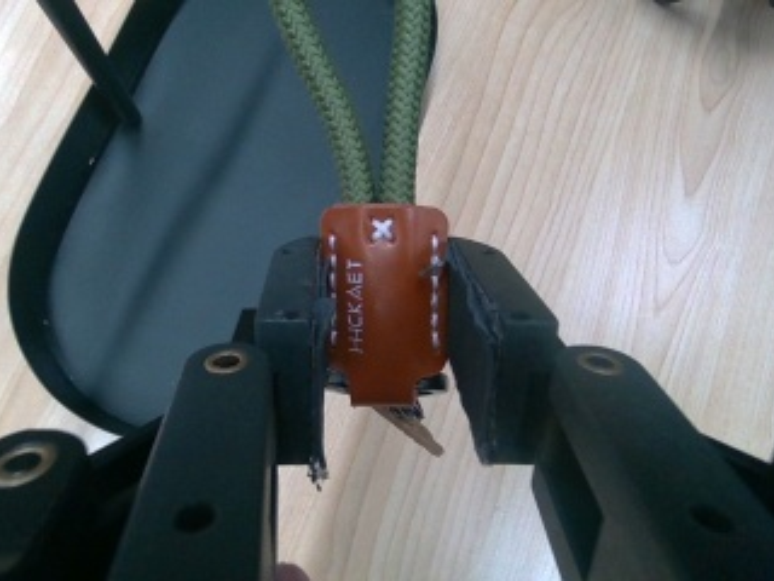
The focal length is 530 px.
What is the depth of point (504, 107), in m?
0.303
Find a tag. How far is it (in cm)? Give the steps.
Position in the image: (383, 238)
Edges: (383, 204), (383, 405)
Apparent span = 405 − 204 = 201 px
Real span ≈ 3.8 cm
Distance from the camera = focal length × real span / apparent span = 530 × 3.8 / 201 = 10.0 cm
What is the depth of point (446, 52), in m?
0.306
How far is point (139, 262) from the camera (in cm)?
27.6
